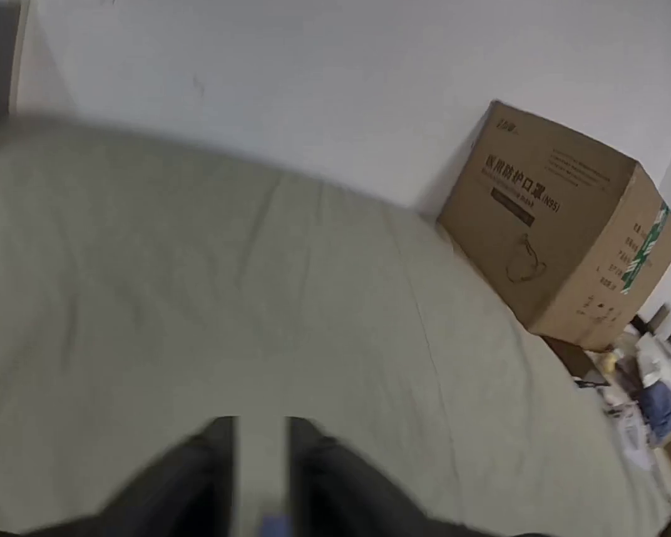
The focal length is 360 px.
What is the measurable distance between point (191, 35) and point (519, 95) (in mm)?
1106

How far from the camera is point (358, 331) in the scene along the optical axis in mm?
504

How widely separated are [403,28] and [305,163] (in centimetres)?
53.0

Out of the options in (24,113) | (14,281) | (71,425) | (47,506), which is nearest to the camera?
(47,506)

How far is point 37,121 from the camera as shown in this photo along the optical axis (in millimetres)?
673

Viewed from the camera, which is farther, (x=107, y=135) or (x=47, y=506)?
(x=107, y=135)

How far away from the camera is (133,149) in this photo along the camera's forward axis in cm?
72.1

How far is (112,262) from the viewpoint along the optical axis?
1.275ft

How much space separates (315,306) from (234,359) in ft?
0.561

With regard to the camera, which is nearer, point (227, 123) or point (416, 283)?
point (416, 283)

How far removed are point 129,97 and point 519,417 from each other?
1.198 meters

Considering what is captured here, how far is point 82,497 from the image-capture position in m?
0.174

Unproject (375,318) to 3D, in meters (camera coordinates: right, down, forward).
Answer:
(0.063, 0.077, 0.549)

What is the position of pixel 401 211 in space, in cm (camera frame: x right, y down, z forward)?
(22.2, -18.8, 117.0)

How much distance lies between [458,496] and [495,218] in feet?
2.890

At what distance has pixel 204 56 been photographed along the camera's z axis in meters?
0.833

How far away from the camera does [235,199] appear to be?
0.697 m

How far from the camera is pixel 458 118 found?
111.5 cm

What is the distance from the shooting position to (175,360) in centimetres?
32.2

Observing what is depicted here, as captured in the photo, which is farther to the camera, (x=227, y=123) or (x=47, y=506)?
(x=227, y=123)

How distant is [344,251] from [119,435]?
0.541 metres

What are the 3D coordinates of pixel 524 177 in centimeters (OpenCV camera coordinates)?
(56.8, -26.0, 95.3)

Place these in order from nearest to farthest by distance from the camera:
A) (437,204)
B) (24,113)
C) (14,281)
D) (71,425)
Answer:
(71,425)
(14,281)
(24,113)
(437,204)
